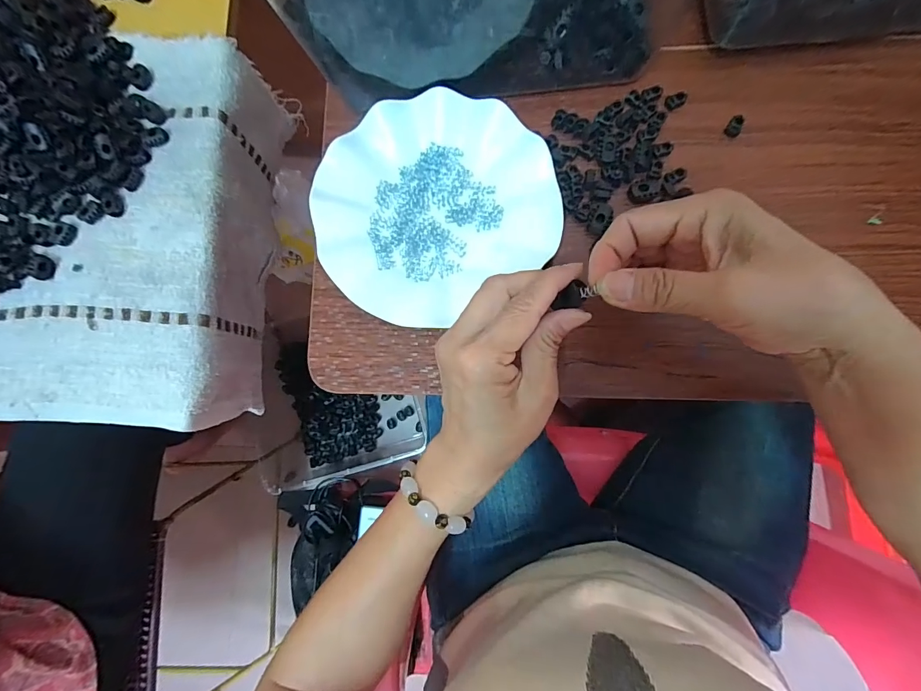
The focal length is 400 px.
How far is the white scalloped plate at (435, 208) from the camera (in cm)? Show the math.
Opposite edges: (309, 207), (563, 208)
True span ≈ 20.0 cm
Span in pixels = sqrt((563 - 309)^2 + (208 - 207)^2) = 254 px
Depth = focal length * true span / span in pixels = 400 * 20.0 / 254 = 31.5 cm
